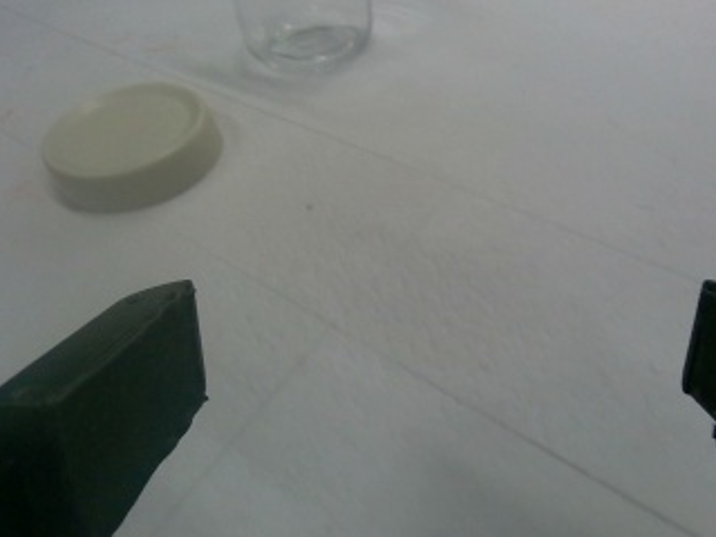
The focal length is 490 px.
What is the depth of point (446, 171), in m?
0.239
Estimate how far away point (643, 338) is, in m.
0.176
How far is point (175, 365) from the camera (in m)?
0.075
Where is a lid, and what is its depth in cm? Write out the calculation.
Location: (133, 142)
Edge pixels: (55, 178), (212, 115)
Size in pixels = √((212 - 55)² + (178 - 115)²) = 169 px
Physical size ≈ 8.0 cm
Depth = focal length × physical size / size in pixels = 490 × 8.0 / 169 = 23.2 cm
